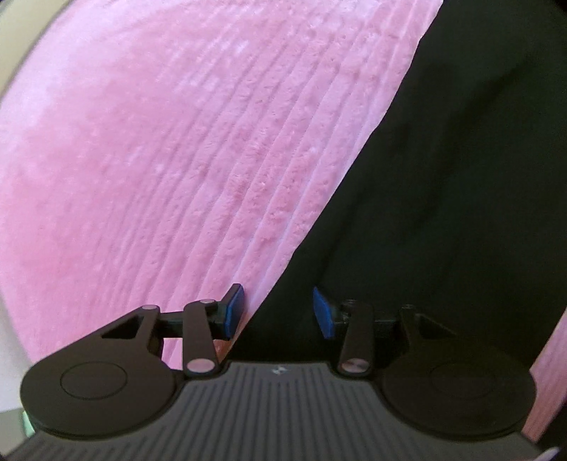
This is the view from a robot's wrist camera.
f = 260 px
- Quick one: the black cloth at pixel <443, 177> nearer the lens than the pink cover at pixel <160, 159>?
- Yes
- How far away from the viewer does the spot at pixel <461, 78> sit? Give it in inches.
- Depth: 5.5 inches.
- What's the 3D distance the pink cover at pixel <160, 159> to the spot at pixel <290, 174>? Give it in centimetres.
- approx 8.9 centimetres
